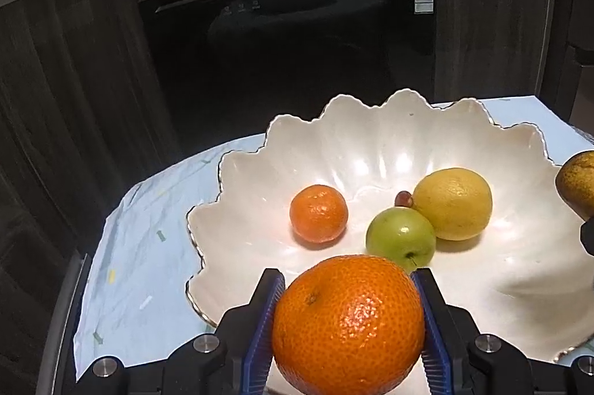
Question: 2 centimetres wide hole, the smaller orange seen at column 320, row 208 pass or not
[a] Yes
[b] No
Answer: b

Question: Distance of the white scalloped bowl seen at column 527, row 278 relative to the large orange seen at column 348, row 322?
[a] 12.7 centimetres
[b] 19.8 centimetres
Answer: b

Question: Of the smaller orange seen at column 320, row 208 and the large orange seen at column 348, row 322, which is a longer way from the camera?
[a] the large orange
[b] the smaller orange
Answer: b

